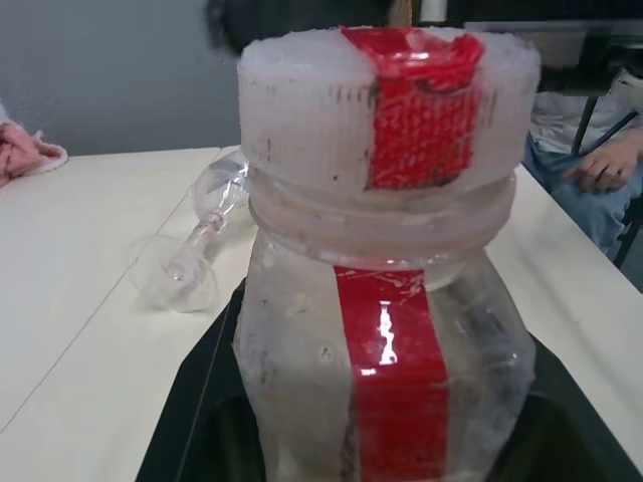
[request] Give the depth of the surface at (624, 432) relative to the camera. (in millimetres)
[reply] 195 mm.
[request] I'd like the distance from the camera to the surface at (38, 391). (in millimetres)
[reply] 248 mm.
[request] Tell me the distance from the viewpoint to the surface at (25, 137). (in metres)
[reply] 0.59 m.
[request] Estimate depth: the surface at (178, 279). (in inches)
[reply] 13 in.
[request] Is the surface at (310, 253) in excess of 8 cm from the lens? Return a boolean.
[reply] False
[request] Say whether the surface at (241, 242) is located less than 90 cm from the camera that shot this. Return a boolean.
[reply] True
